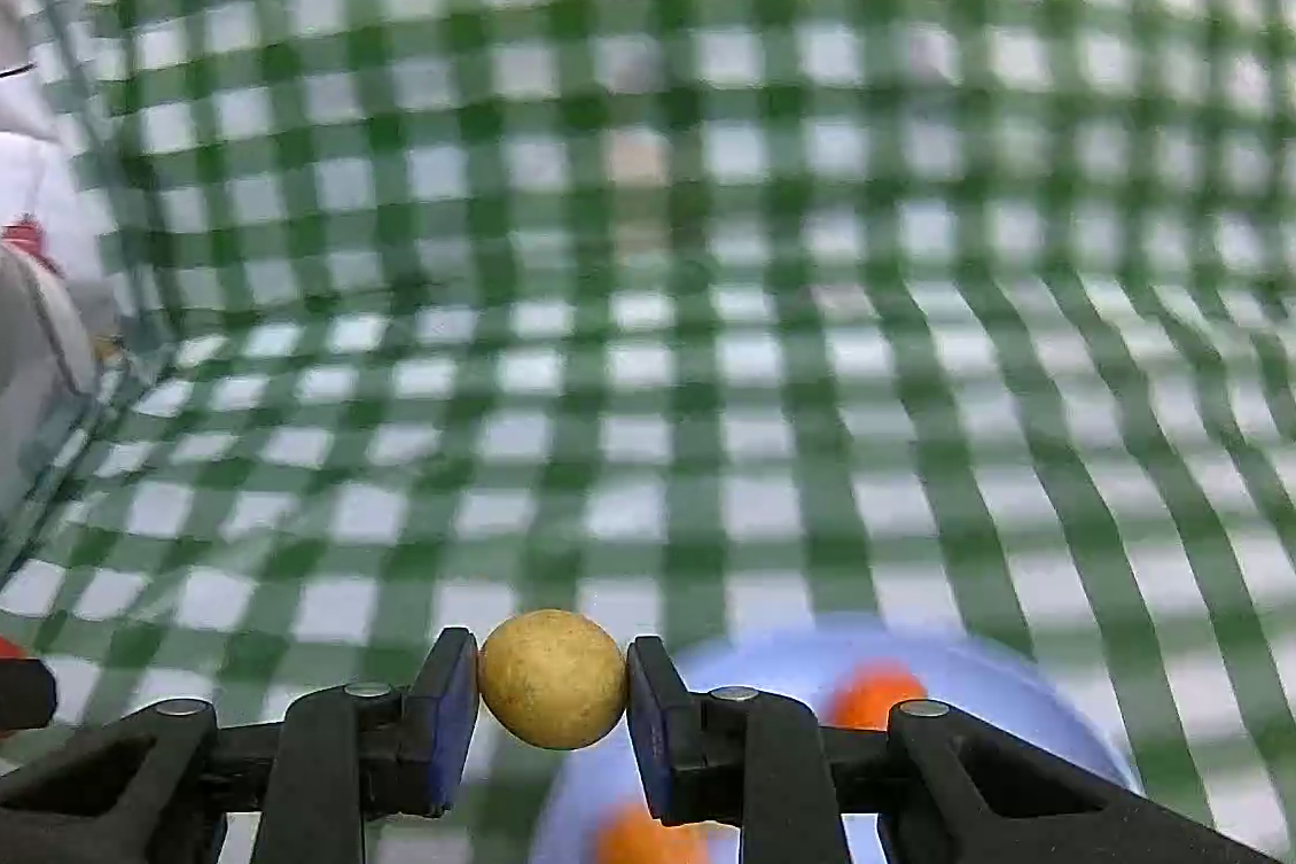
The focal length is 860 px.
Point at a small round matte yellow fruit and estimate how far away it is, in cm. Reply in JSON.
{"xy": [553, 679], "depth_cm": 13.3}
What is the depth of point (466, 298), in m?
0.546
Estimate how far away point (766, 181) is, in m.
0.491
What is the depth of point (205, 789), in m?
0.082
